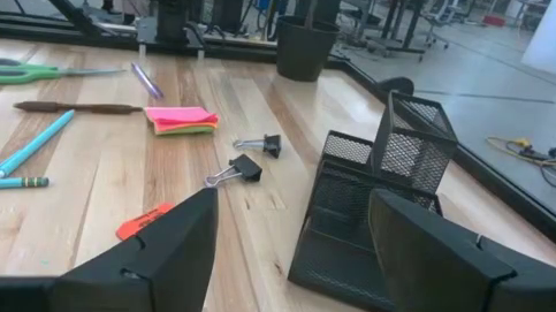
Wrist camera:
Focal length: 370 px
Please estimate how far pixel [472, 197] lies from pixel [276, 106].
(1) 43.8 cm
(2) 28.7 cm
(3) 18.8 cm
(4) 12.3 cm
(2) 28.7 cm
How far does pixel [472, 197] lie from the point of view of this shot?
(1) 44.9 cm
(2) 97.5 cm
(1) 44.9 cm
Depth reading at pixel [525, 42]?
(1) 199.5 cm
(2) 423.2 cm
(2) 423.2 cm
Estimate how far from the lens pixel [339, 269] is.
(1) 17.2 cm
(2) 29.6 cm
(2) 29.6 cm
